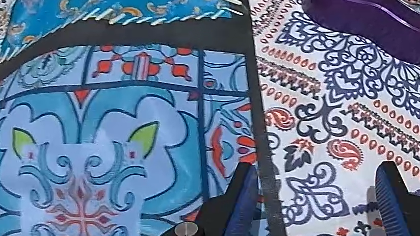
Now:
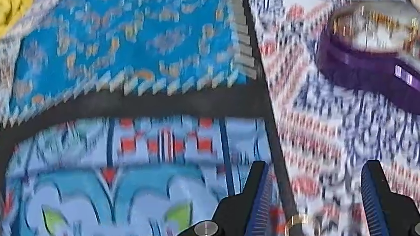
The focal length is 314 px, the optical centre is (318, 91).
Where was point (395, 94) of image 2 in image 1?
[383, 39]
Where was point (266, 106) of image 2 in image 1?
[248, 41]
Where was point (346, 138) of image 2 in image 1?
[327, 74]
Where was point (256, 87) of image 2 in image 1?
[240, 23]
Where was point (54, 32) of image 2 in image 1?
out of view
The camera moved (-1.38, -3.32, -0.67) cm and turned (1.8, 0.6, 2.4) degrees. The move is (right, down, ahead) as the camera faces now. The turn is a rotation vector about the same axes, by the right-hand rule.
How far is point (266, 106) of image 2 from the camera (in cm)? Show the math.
Same point in image 1: (248, 41)
Lens distortion: small
With the camera's turn undone = (248, 41) rotated by (-1.8, -0.6, -2.4) degrees = (243, 54)
Disparity in y = 54 - 106 = -52 px
Pixels from centre = 54 - 91 = -37 px
Depth = (focal length * move down - pixels from centre * move ahead) / disparity = (314 * (-3.32) - (-37) * (-0.67)) / (-52) = (-1042.48 - 24.79) / (-52) = -1067.27 / (-52) = 20.5 cm
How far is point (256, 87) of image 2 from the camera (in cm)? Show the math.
Same point in image 1: (240, 23)
Lens distortion: small
With the camera's turn undone = (240, 23) rotated by (-1.8, -0.6, -2.4) degrees = (234, 36)
Disparity in y = 36 - 87 = -51 px
Pixels from centre = 36 - 91 = -55 px
Depth = (focal length * move down - pixels from centre * move ahead) / disparity = (314 * (-3.32) - (-55) * (-0.67)) / (-51) = (-1042.48 - 36.85) / (-51) = -1079.33 / (-51) = 21.2 cm
